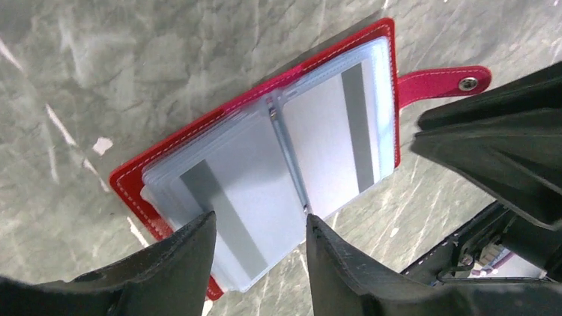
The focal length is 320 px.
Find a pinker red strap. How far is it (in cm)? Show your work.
Position in the image: (451, 81)
Edge pixels: (441, 69), (446, 96)
Size in pixels = sqrt((446 - 441)^2 + (96 - 69)^2) = 27 px
Real size ≈ 1.8 cm
Distance from the camera = focal length * real size / size in pixels = 320 * 1.8 / 27 = 21.3 cm
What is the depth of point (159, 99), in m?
0.133
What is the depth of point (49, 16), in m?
0.103
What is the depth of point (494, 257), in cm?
42.0
